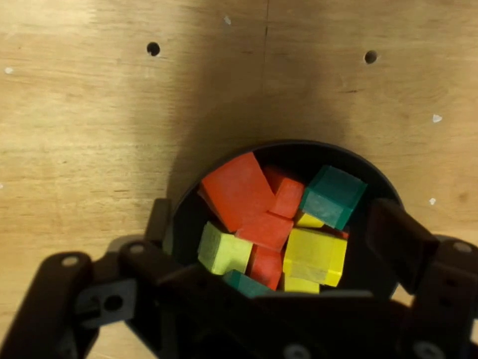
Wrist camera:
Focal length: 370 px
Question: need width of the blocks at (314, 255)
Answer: Roughly 4.2 centimeters

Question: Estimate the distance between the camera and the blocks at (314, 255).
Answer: Roughly 26.6 centimeters

